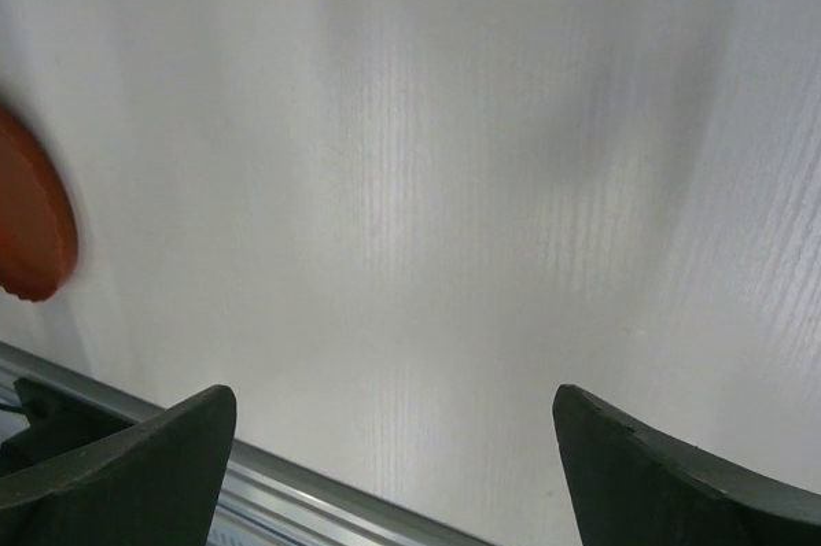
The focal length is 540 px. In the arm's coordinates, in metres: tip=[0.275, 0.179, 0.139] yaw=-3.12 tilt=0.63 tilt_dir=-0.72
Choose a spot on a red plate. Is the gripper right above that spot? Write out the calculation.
Red plate: at (14, 198)
Spot straight below the gripper: (522, 257)
Offset right in the image: about -0.415 m
Offset up in the image: about -0.024 m, ignoring height (the point only appears above the landing spot because of the viewpoint)
Image right, in the arm's axes = (cos(yaw), sin(yaw)) = (cos(-3.12), sin(-3.12)) = (-1.000, -0.022)
Image up, in the arm's axes = (-sin(yaw), cos(yaw)) = (0.022, -1.000)
Move = offset right * image right + offset up * image up = -0.415 * (-1.000, -0.022) + (-0.024) * (0.022, -1.000) = (0.414, 0.033) m
New position = tip + move = (0.275, 0.179) + (0.414, 0.033) = (0.689, 0.212) m
Distance to move = sqrt(0.414^2 + 0.033^2) = 0.415 m
Lined up (within 0.02 m)? 0.415 >= 0.02, so no
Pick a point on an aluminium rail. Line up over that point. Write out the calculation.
Aluminium rail: at (379, 532)
Spot straight below the gripper: (522, 257)
Offset right in the image: about -0.084 m
Offset up in the image: about -0.233 m
Image right, in the arm's axes = (cos(yaw), sin(yaw)) = (cos(-3.12), sin(-3.12)) = (-1.000, -0.022)
Image up, in the arm's axes = (-sin(yaw), cos(yaw)) = (0.022, -1.000)
Move = offset right * image right + offset up * image up = -0.084 * (-1.000, -0.022) + (-0.233) * (0.022, -1.000) = (0.079, 0.235) m
New position = tip + move = (0.275, 0.179) + (0.079, 0.235) = (0.354, 0.414) m
Distance to move = sqrt(0.079^2 + 0.235^2) = 0.248 m
Lined up already (within 0.02 m)? 0.248 >= 0.02, so no
